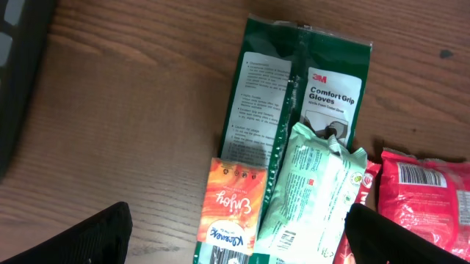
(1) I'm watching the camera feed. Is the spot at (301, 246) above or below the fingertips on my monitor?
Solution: Below
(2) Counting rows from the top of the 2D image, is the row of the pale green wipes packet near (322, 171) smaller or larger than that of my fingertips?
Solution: Smaller
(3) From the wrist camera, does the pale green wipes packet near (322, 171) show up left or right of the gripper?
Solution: Right
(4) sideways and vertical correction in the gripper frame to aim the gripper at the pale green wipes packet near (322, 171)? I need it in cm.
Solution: Right by 7.7 centimetres, then down by 5.4 centimetres
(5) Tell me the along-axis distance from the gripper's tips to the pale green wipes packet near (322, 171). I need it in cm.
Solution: 10.7 centimetres
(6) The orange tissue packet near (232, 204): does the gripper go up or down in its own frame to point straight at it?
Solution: Down
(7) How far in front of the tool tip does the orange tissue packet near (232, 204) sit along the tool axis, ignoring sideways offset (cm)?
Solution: 8.5 centimetres
